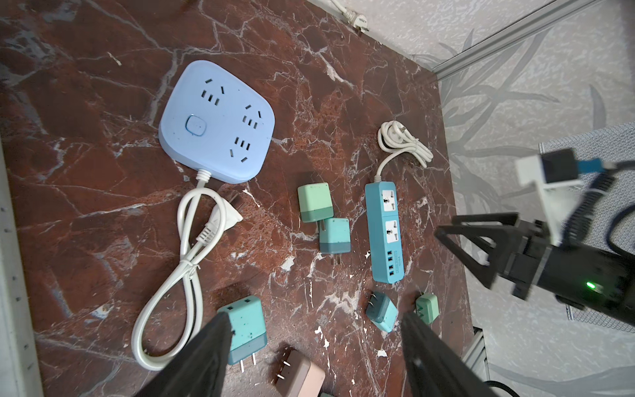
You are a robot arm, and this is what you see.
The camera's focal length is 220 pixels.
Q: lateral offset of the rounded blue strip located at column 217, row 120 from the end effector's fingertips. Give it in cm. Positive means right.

-9.5

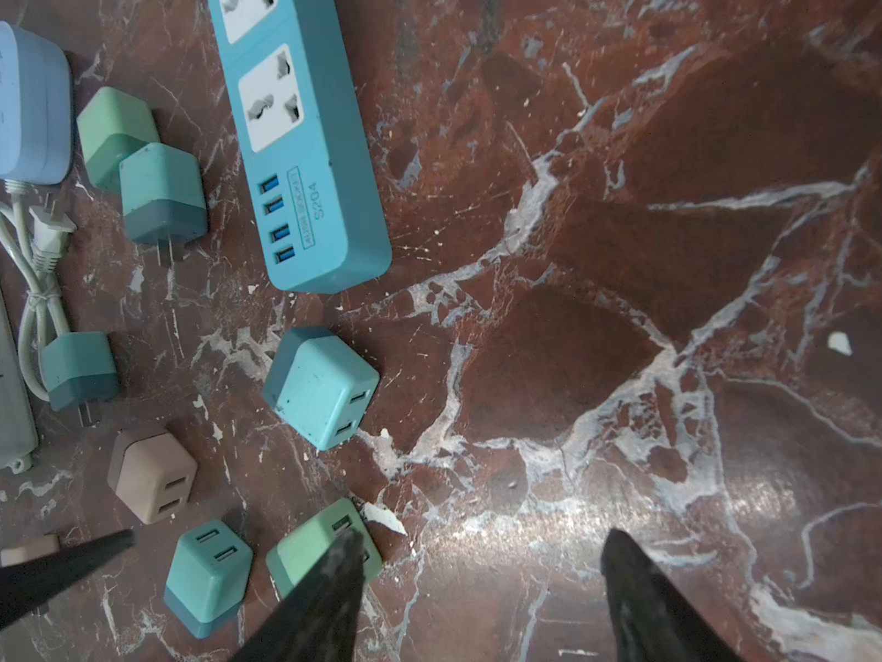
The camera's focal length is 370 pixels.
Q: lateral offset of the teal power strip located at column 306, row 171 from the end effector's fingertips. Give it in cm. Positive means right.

-7.2

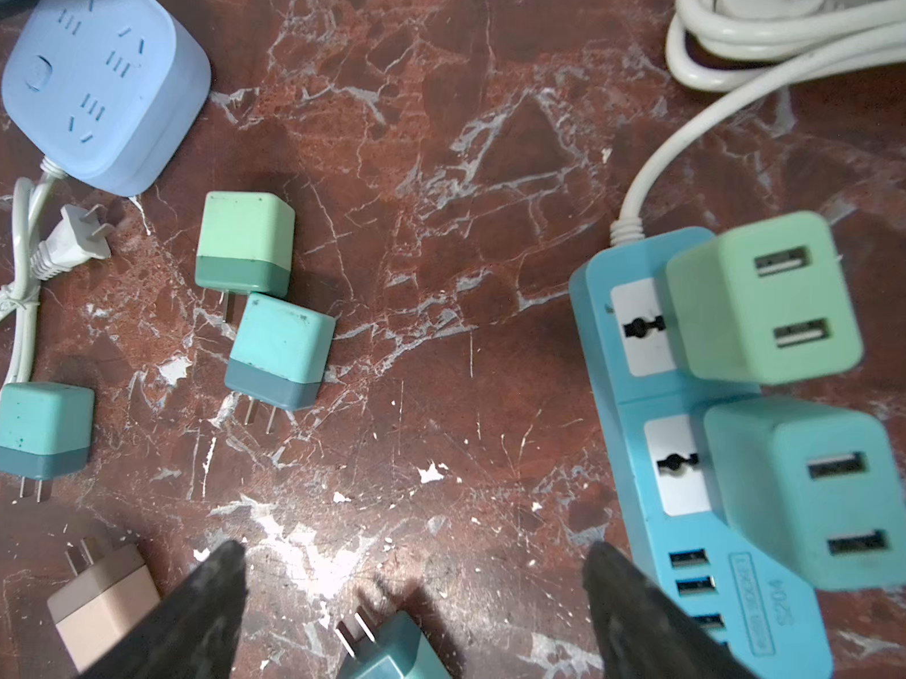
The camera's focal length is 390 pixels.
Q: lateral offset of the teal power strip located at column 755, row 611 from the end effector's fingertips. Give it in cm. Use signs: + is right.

+12.6

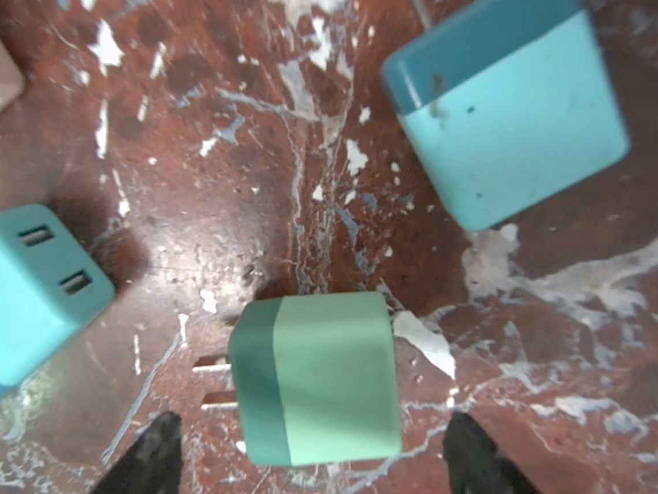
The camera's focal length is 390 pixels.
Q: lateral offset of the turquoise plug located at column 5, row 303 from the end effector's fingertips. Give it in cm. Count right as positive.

-8.6

